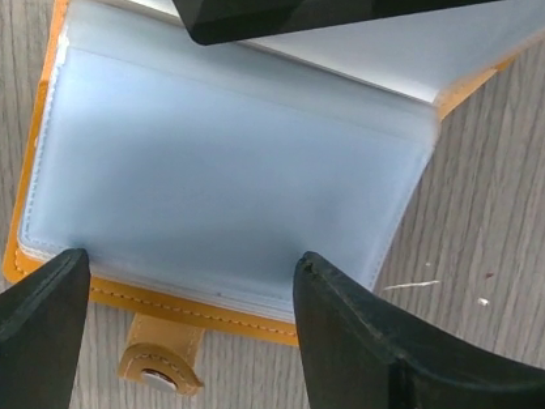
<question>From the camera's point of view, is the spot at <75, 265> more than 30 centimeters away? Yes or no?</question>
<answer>No.</answer>
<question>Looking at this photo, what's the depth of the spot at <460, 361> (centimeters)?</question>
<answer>7.9 centimeters.</answer>
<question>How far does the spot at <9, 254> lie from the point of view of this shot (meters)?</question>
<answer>0.149 meters.</answer>
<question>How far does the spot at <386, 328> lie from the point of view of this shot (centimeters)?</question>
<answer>9.4 centimeters.</answer>
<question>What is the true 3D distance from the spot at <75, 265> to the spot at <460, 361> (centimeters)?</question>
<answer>8.8 centimeters.</answer>
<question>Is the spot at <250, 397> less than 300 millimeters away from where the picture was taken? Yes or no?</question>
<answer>Yes.</answer>
